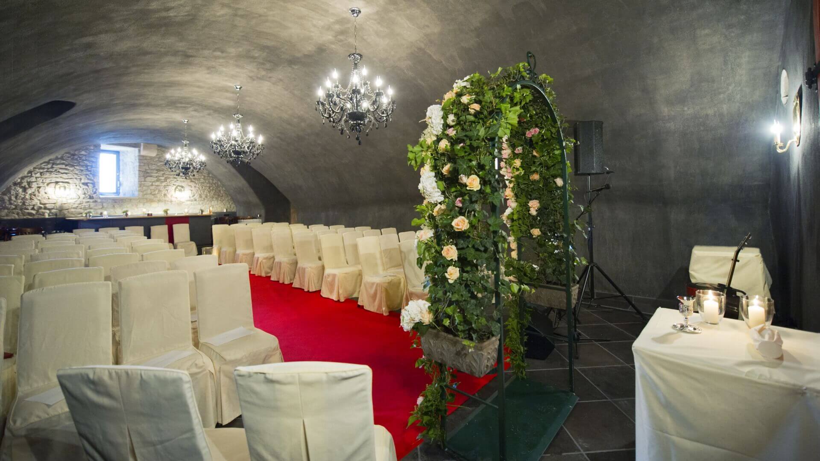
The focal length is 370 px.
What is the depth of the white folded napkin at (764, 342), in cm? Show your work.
Edges: (766, 325), (766, 359)
Physical size ~ 12.7 cm
Size in pixels = 359 - 325 = 34 px
Distance = focal length * physical size / size in pixels = 370 * 12.7 / 34 = 138.2 cm
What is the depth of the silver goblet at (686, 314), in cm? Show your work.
Edges: (686, 296), (686, 332)
Physical size ~ 17.9 cm
Size in pixels = 332 - 296 = 36 px
Distance = focal length * physical size / size in pixels = 370 * 17.9 / 36 = 184.0 cm
